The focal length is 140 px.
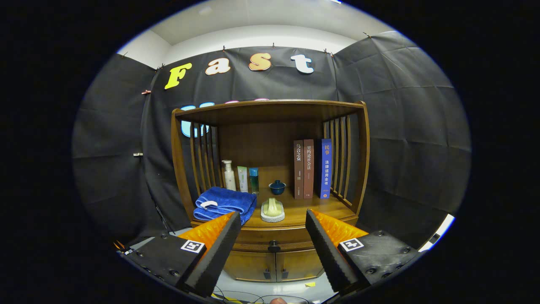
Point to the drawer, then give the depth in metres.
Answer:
(257, 240), 0.342 metres

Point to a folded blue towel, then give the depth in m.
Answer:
(225,204), 0.394 m

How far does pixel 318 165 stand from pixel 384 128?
61.5 centimetres

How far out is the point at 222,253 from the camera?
7.3 centimetres

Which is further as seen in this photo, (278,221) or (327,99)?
(327,99)

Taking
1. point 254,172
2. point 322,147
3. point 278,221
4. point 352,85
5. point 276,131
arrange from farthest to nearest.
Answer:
1. point 352,85
2. point 276,131
3. point 254,172
4. point 322,147
5. point 278,221

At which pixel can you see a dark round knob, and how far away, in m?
(274,245), 0.318 m

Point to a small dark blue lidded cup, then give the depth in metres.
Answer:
(277, 187), 0.574 metres

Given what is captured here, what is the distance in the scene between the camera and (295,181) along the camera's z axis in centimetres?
52.7

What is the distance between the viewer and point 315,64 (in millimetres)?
1018

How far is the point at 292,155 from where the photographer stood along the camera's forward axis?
0.674 metres

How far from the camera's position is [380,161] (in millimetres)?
715

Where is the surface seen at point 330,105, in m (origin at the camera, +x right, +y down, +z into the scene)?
(0.155, -0.161, 0.327)

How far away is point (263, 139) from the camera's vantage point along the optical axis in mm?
664

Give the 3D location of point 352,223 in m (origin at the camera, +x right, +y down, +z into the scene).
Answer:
(0.252, 0.242, 0.340)

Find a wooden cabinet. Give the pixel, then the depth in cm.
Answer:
[354, 169], 87.5 cm

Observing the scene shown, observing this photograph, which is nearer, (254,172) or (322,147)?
(322,147)

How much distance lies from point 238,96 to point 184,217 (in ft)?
4.682

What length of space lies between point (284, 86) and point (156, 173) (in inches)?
56.93

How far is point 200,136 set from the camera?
47.2cm

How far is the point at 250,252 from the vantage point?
0.334 m

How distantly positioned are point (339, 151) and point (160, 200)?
1505mm
